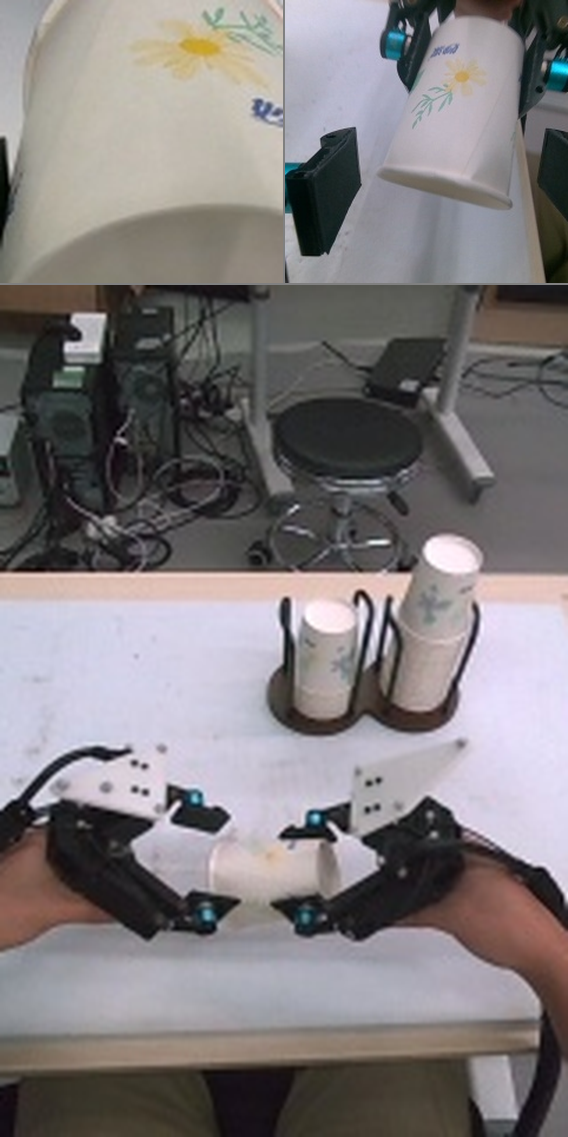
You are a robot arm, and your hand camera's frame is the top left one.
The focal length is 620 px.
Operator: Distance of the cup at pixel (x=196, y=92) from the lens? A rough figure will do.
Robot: Its depth is about 8 cm.
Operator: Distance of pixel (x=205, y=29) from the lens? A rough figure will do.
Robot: Its depth is about 10 cm.
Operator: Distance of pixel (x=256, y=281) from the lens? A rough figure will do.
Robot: Its depth is about 7 cm.
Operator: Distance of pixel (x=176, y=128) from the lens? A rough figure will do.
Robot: Its depth is about 7 cm.
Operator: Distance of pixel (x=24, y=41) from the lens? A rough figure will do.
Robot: Its depth is about 31 cm.
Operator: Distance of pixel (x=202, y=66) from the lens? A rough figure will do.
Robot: Its depth is about 9 cm.
